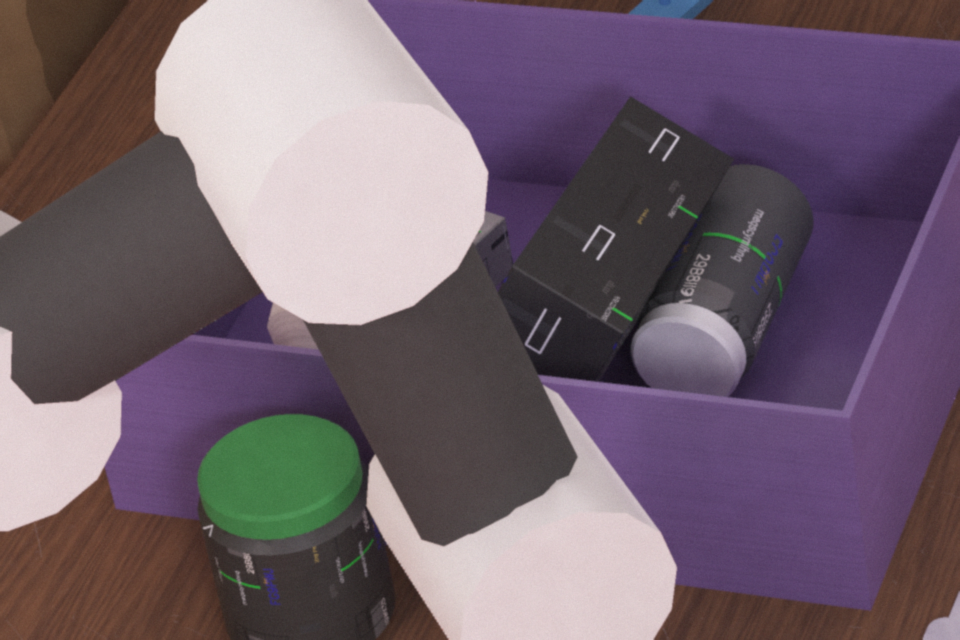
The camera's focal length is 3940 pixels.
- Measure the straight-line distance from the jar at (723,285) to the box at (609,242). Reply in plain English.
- Between the jar at (723,285) and the box at (609,242), the distance is 0.08 m.
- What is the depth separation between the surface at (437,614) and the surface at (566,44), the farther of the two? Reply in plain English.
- With the surface at (437,614) set to zero depth, the surface at (566,44) sits at 0.43 m.
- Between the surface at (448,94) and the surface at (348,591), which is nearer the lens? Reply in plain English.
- Measured from the camera, the closer of the surface at (348,591) and the surface at (448,94) is the surface at (348,591).
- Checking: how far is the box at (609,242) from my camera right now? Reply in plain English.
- The box at (609,242) appears at a camera distance of 1.93 m.
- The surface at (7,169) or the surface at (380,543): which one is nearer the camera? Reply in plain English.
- Of the surface at (7,169) and the surface at (380,543), the shallower in depth is the surface at (380,543).
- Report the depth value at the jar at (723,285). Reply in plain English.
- The jar at (723,285) sits 1.99 m from the camera.
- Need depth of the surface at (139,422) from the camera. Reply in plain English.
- Along the camera's viewing axis, the surface at (139,422) is 1.97 m out.
